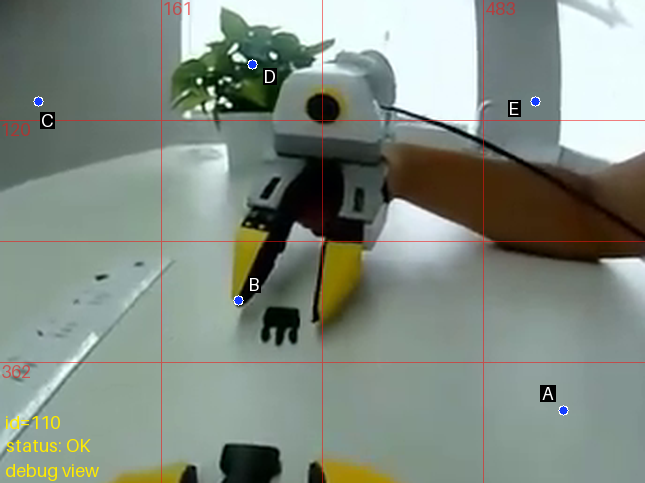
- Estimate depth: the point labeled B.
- Close to 22.0 centimetres.
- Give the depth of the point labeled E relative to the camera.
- Somewhere near 214.4 centimetres.
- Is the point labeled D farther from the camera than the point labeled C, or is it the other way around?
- The more distant is the point labeled C.
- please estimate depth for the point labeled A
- Approximately 15.7 centimetres.
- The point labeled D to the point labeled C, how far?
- That's roughly 217.6 centimetres.
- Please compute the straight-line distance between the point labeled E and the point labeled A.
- roughly 253.7 centimetres
